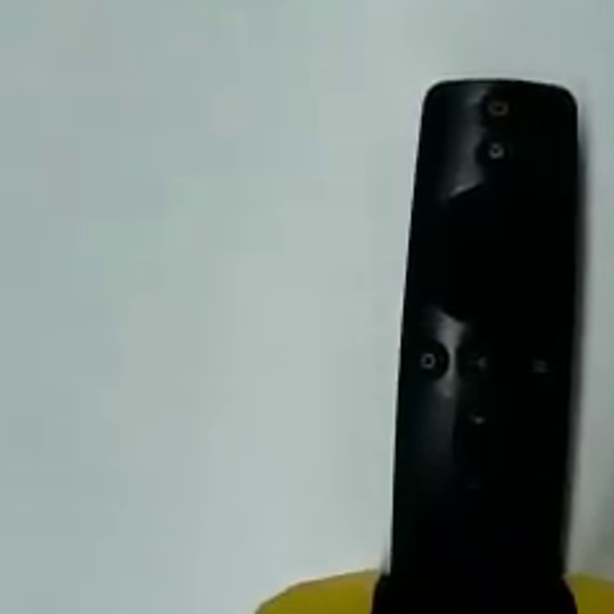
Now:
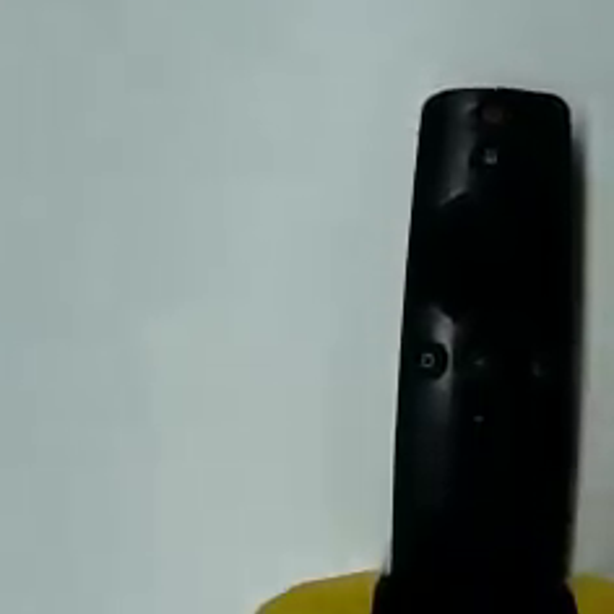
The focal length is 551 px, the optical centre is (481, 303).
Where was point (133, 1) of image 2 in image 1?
[475, 8]
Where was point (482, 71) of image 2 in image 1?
out of view
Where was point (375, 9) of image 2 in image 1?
out of view
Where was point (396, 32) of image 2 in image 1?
out of view
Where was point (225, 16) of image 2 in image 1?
out of view
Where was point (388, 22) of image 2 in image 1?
out of view
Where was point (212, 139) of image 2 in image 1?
out of view
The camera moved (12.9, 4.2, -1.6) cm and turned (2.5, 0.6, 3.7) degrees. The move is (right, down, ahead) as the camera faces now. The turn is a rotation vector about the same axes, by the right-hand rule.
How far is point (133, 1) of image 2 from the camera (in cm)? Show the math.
In image 1: (475, 8)
Lens distortion: too large to triangulate
Depth by eye ≈ 16.1 cm
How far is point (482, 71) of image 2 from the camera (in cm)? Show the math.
In image 1: out of view, so can't triangulate
Depth by eye ≈ 14.6 cm
